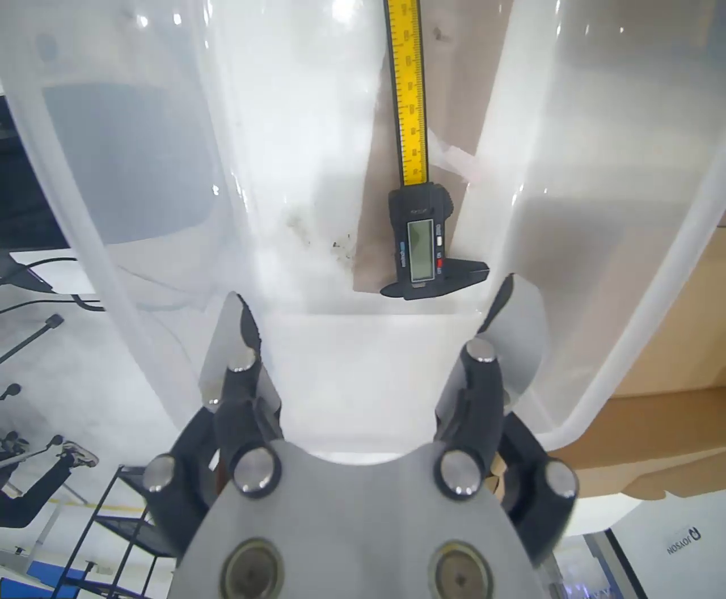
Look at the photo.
So how far away from us is the digital caliper seen at <417, 244> in this picture?
about 0.160 metres

What's the z-distance of point <288, 87> from the camera?
about 0.133 metres

Looking at this photo, would you say point <206, 99> is nearer to the camera than point <378, 316>? (yes/no)
yes

Say whether point <414, 230> is located less than 0.094 metres from the camera that shot this. (yes/no)
no

Estimate the camera's range to point <234, 33>.
about 0.121 metres

Please report the distance between the lens and point <262, 46>.
about 0.124 metres

I need to know if point <276, 161> is closer than 0.4 metres to the camera. (yes/no)
yes

